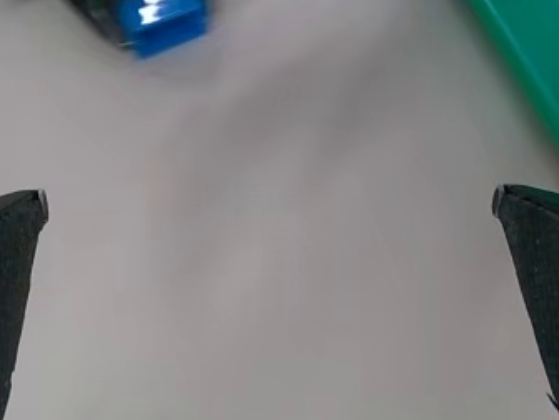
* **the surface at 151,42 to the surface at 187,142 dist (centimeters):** 5.1
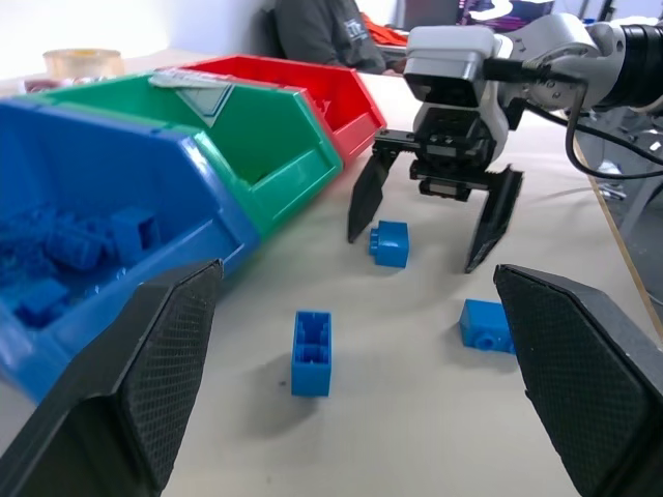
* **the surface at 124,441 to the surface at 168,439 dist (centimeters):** 1.1
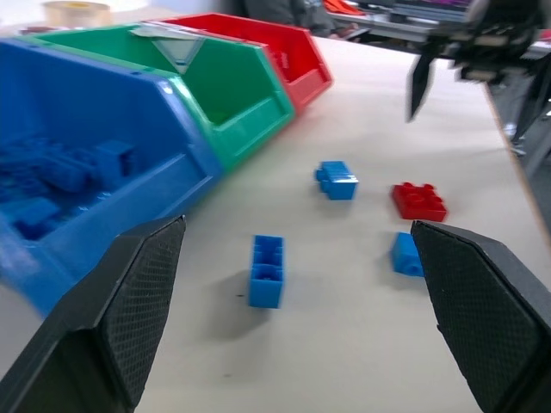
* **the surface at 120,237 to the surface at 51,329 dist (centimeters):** 2.5
